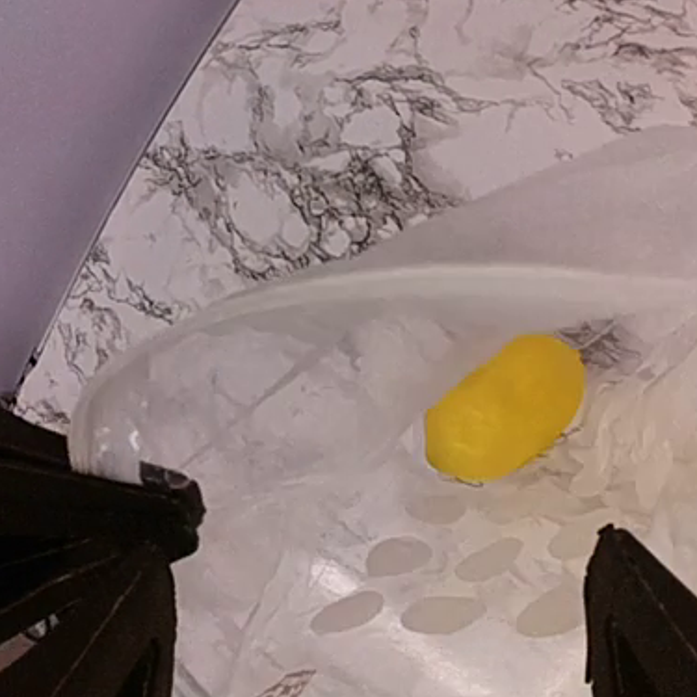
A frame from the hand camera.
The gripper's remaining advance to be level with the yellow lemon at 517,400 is 153 mm.
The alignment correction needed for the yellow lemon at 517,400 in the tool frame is 65 mm to the right and 87 mm down.
